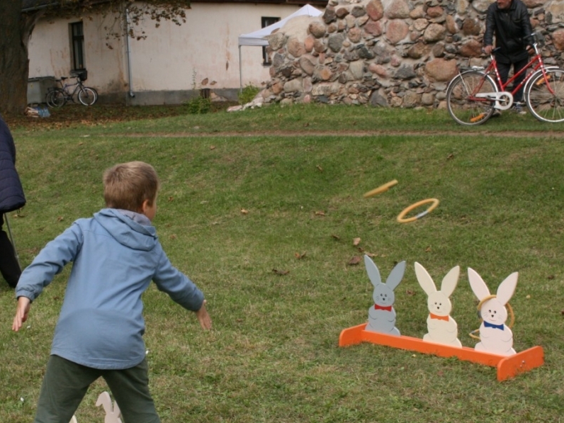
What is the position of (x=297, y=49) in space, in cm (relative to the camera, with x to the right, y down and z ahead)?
(30, -319, 1821)

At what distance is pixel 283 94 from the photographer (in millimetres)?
18508

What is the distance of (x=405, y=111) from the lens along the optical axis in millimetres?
15629

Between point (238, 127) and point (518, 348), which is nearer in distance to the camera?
point (518, 348)

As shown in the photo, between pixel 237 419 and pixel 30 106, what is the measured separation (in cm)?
2397

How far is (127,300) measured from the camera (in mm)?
3779

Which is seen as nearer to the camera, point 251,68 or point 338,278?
point 338,278

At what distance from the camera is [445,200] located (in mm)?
10049

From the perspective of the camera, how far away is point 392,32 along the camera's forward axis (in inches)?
655

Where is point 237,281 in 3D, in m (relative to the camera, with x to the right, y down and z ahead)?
(-0.40, 0.62, 8.03)

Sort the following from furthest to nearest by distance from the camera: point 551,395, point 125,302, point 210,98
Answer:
1. point 210,98
2. point 551,395
3. point 125,302

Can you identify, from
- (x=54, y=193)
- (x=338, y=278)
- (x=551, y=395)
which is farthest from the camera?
(x=54, y=193)

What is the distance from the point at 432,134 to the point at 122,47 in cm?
1984

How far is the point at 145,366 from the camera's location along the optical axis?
3998mm

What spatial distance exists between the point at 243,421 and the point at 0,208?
12.5 ft

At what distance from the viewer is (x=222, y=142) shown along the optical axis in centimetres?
1387

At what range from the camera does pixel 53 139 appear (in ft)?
55.5

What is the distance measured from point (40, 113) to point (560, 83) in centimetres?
1612

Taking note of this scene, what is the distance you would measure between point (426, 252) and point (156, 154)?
248 inches

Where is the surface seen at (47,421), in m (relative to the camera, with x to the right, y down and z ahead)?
(-0.99, 0.89, 3.77)

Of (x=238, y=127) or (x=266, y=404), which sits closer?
(x=266, y=404)

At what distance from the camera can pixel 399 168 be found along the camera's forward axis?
11.1 m

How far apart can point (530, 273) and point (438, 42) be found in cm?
895
